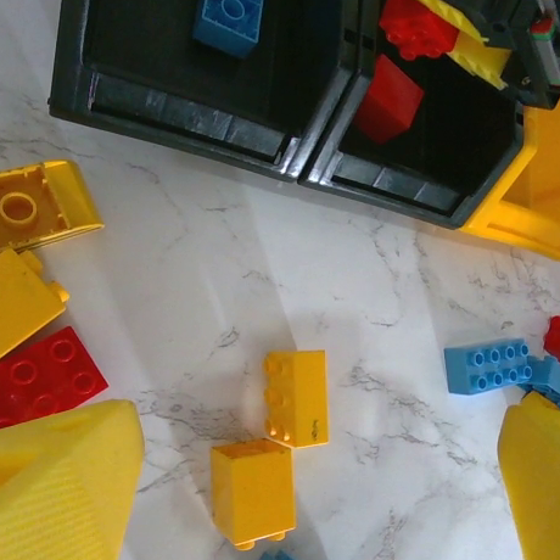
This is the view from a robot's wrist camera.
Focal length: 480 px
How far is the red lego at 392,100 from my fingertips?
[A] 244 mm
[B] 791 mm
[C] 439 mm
A
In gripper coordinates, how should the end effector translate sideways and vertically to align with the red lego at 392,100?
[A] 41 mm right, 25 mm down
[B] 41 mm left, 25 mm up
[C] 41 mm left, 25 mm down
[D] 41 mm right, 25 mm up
D
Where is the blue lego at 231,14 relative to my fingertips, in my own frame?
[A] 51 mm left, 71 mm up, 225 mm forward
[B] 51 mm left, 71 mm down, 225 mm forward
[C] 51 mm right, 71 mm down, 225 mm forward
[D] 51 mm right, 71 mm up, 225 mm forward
A
